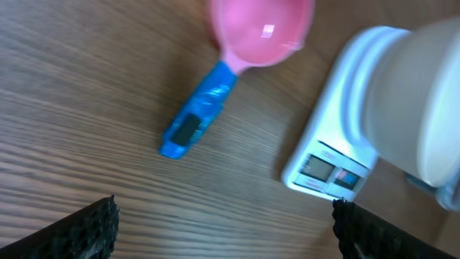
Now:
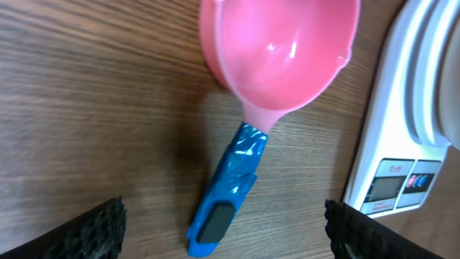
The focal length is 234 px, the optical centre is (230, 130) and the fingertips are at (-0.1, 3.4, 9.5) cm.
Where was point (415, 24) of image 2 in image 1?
[358, 49]
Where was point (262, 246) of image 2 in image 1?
[214, 179]
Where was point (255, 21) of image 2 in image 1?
[246, 6]
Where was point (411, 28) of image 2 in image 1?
[355, 51]
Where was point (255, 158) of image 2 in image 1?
[225, 91]
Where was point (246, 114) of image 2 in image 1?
[225, 54]
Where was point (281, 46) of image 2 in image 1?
[260, 28]
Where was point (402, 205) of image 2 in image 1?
[331, 193]
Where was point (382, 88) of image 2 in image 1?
[328, 89]
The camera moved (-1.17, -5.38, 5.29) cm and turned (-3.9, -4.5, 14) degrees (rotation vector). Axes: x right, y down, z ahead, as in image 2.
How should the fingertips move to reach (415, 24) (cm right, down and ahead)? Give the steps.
In image 1: (358, 49)
Lens distortion: small
Corrected for the turn = (358, 49) rotated by (3.9, 4.5, -14) degrees = (360, -7)
Shift in x = 360 − 415 = -55 px
Pixels from centre = 360 − 230 = 130 px
Depth = (focal length × move right − pixels from centre × move ahead) ÷ shift = (234 × (-1.17) − 130 × 5.29) ÷ (-55) = (-273.78 − 687.7) ÷ (-55) = -961.48 ÷ (-55) = 17.5 cm
Right of the camera ≈ 14.0 cm
Down from the camera ≈ -8.0 cm
Offset = (right, down, depth) − fingertips = (14.0, -8.0, 17.5) − (-0.1, 3.4, 9.5) = (14.1, -11.4, 8.0) cm
Would closing now pinch that exact spot? no
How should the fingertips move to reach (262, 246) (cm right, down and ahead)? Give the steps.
In image 1: (214, 179)
Lens distortion: small
Corrected for the turn = (214, 179) rotated by (3.9, 4.5, -14) degrees = (243, 163)
Shift in y = 163 − 246 = -83 px
Pixels from centre = 163 − 130 = 33 px
Depth = (focal length × move down − pixels from centre × move ahead) ÷ shift = (234 × (-5.38) − 33 × 5.29) ÷ (-83) = (-1258.92 − 174.57) ÷ (-83) = -1433.49 ÷ (-83) = 17.3 cm
Right of the camera = (x − centre x) × depth ÷ focal length = (262 − 230) × 17.3 ÷ 234 = 2.4 cm
Down from the camera = (y − centre y) × depth ÷ focal length = (246 − 130) × 17.3 ÷ 234 = 8.6 cm
Offset = (right, down, depth) − fingertips = (2.4, 8.6, 17.3) − (-0.1, 3.4, 9.5) = (2.5, 5.2, 7.8) cm
Would closing now pinch that exact spot? no
